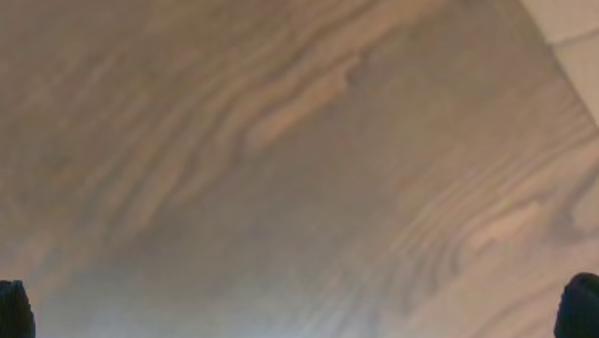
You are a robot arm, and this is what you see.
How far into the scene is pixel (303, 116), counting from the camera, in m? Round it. 0.42m.
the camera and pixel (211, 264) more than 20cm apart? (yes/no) Yes.
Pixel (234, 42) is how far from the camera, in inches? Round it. 16in.
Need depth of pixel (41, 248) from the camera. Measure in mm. 370mm.
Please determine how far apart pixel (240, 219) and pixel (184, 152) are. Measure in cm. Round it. 7cm.
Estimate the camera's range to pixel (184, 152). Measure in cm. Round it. 39cm.
